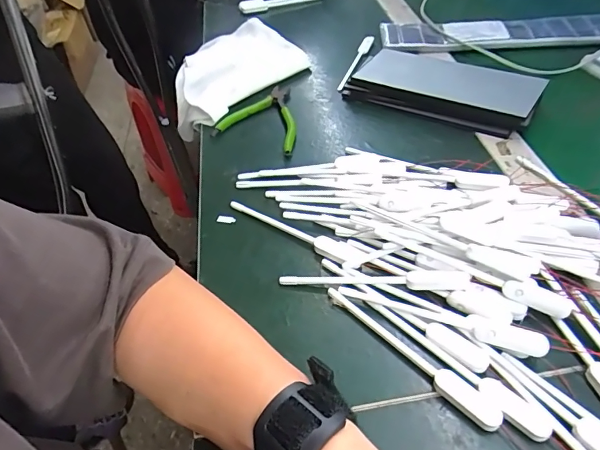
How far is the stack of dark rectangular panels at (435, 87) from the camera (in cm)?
52.6
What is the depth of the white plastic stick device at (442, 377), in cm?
31.3
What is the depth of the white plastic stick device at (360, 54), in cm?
61.5
